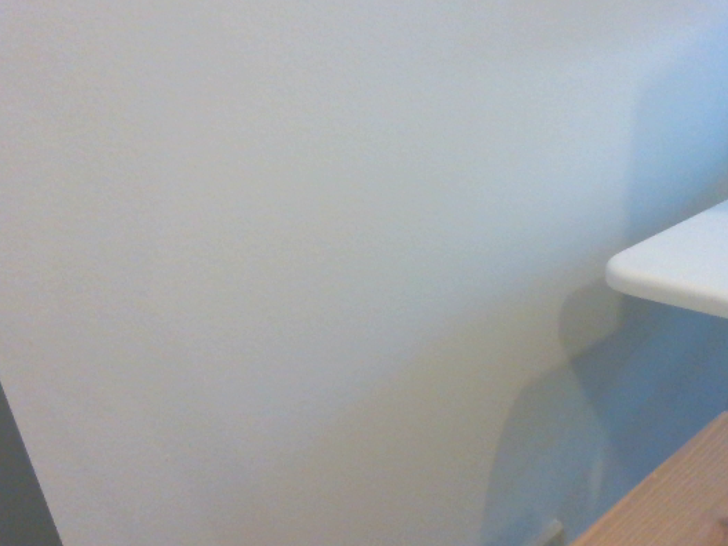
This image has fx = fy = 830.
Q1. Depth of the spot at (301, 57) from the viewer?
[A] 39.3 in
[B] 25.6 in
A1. [B] 25.6 in

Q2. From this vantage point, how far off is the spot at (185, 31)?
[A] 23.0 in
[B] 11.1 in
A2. [A] 23.0 in

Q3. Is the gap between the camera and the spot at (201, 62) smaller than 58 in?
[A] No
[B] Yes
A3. [B] Yes

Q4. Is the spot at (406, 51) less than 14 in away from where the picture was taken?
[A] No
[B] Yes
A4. [A] No

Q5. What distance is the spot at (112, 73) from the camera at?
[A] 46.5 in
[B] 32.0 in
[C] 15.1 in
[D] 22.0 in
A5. [D] 22.0 in

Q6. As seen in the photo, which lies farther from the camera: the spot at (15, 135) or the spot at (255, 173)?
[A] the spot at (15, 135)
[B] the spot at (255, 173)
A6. [B] the spot at (255, 173)

